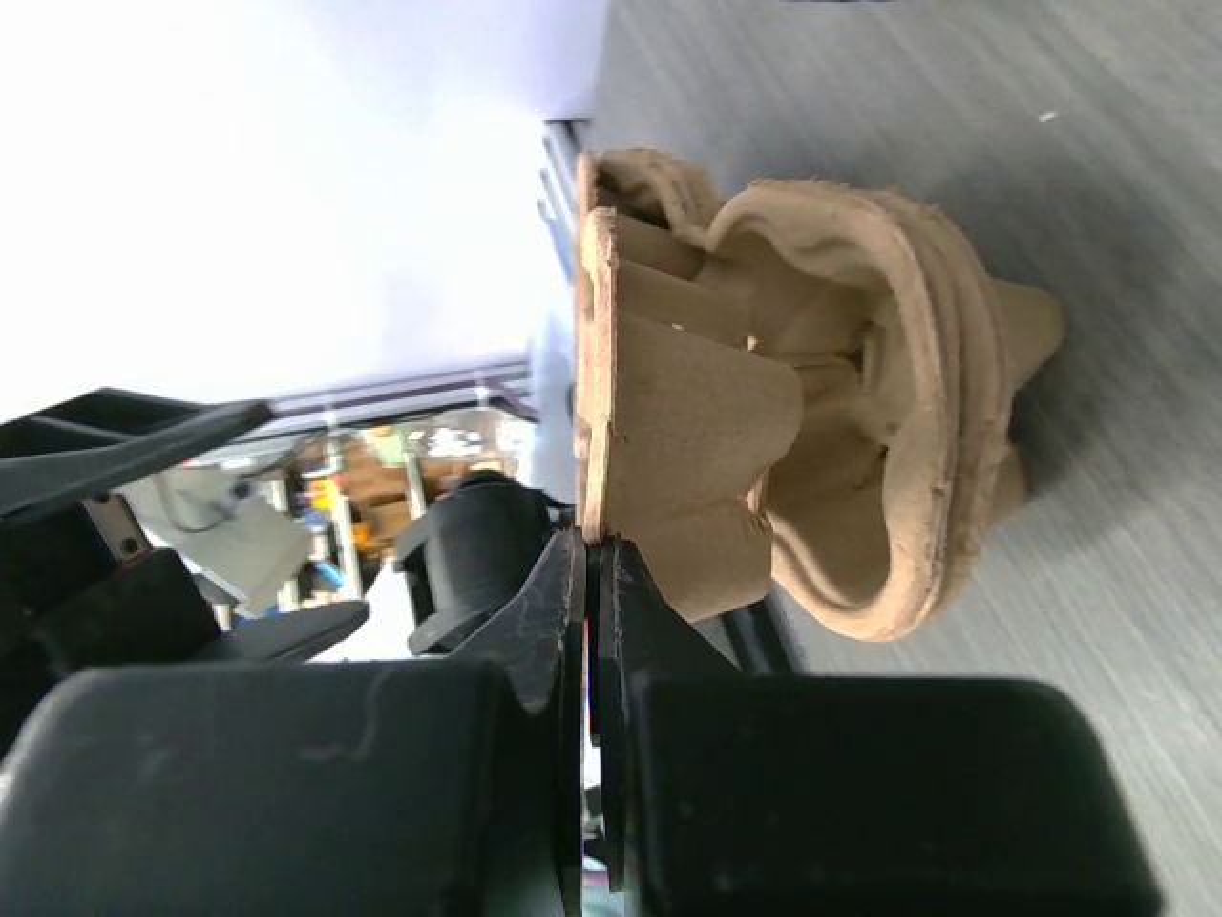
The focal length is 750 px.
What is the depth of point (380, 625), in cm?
39.7
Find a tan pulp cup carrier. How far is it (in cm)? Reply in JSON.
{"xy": [846, 478], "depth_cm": 21.5}
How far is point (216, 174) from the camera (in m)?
0.493
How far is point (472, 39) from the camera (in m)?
0.463
